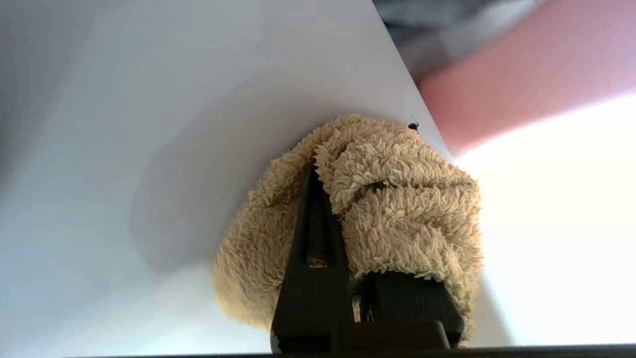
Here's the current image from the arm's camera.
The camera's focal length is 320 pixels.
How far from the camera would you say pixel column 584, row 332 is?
8.1 in.
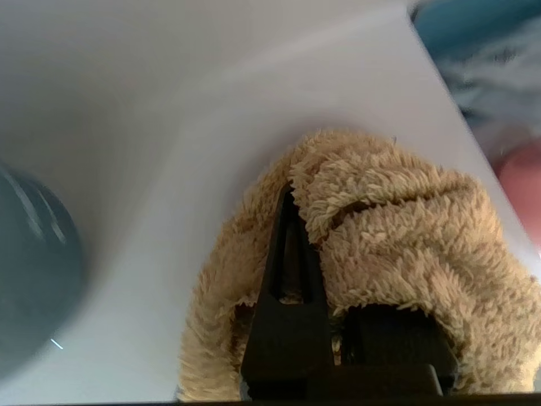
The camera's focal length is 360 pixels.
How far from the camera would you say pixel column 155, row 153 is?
5.5 in.
